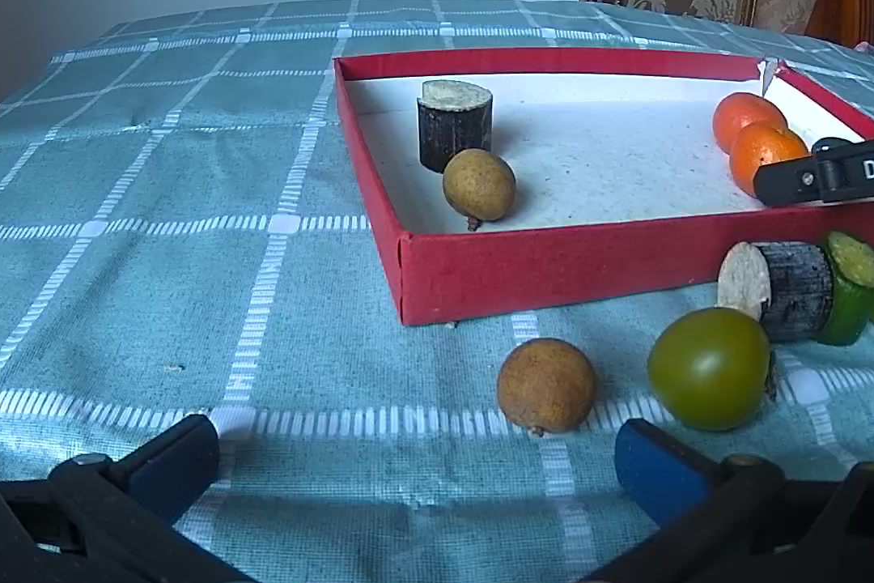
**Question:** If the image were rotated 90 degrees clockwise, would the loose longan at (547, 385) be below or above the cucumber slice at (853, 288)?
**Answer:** Above

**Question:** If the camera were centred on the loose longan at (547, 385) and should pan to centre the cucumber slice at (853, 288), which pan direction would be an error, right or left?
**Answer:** Left

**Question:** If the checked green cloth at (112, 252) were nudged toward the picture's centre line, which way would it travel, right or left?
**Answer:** Right

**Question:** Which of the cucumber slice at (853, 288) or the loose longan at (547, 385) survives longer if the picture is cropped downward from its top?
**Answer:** The loose longan

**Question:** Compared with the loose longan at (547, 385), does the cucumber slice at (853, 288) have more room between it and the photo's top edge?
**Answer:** No

